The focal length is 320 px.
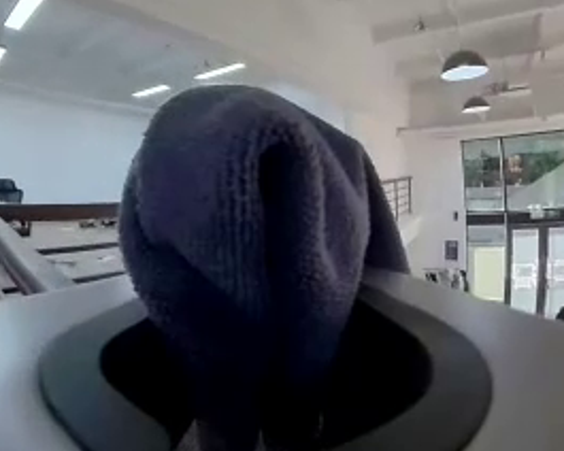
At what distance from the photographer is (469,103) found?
3968mm

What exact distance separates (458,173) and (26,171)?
7.466 metres

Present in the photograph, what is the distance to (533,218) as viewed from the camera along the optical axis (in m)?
4.967

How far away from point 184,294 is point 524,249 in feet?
21.767

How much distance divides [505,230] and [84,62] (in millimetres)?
7999

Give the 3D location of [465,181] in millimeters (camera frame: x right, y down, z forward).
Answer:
(3317, -620, 5445)

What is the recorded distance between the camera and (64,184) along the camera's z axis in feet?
16.496

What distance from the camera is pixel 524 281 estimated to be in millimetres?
5220

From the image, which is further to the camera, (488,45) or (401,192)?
(401,192)

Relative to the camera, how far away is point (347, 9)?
3.098 metres

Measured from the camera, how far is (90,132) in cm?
521.9

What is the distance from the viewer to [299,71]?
2.438 metres

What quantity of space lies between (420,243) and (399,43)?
362.6cm

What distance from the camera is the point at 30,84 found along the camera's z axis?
13.909 ft

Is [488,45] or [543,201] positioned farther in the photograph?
[543,201]

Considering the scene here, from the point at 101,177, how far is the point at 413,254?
597.3cm

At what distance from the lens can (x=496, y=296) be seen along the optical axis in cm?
549.0

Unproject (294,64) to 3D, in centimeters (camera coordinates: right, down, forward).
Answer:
(11.2, -128.8, 237.7)

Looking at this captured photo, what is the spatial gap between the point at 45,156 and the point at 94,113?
3.917 ft

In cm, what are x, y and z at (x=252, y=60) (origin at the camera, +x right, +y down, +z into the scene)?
(-20.9, -112.2, 200.1)
